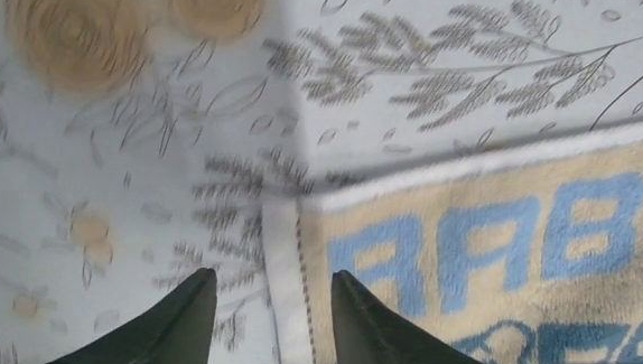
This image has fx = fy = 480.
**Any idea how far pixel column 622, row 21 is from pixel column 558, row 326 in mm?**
120 mm.

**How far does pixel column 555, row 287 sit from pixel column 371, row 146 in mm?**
100 mm.

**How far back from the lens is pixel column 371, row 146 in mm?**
162 mm.

